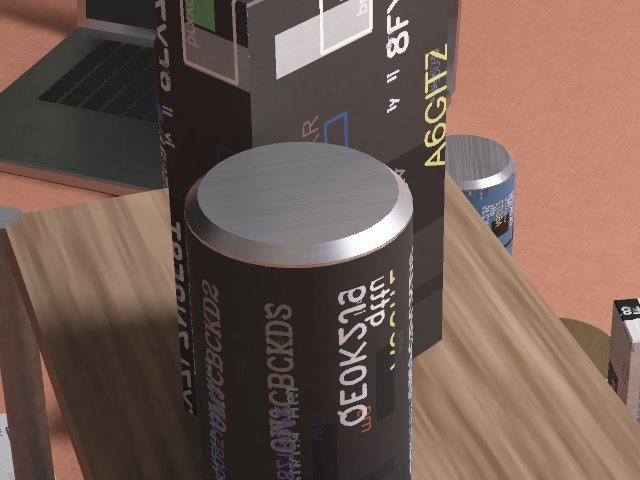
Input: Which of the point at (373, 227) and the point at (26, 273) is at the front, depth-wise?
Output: point at (373, 227)
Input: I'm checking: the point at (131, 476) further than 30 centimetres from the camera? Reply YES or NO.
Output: YES
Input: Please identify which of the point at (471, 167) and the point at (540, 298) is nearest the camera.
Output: point at (540, 298)
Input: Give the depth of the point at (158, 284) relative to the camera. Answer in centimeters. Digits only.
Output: 73
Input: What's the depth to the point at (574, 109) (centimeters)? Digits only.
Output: 149
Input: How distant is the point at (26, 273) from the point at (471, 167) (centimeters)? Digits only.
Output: 48
